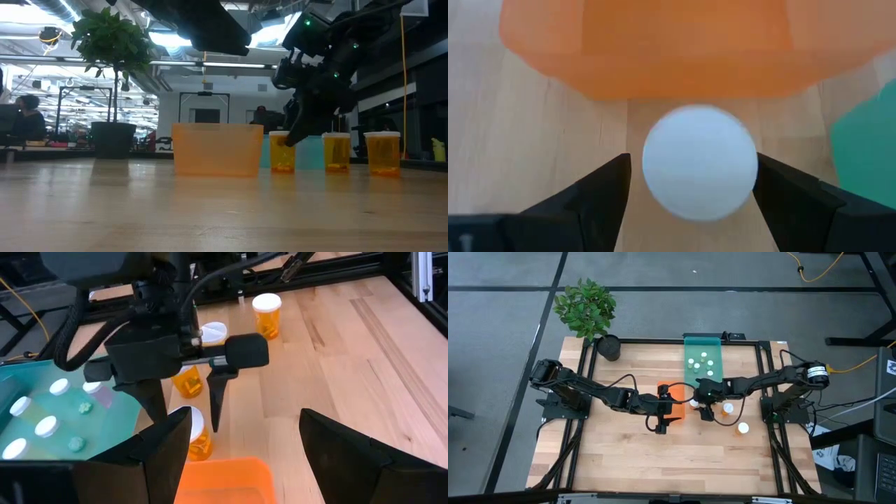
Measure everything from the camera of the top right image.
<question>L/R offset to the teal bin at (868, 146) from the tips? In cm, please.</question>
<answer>10.2 cm right.</answer>
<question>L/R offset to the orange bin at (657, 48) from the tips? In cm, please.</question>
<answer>2.2 cm left.</answer>
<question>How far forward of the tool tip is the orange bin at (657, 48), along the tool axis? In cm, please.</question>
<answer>8.6 cm.</answer>
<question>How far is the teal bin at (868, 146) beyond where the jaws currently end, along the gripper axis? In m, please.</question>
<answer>0.020 m.</answer>
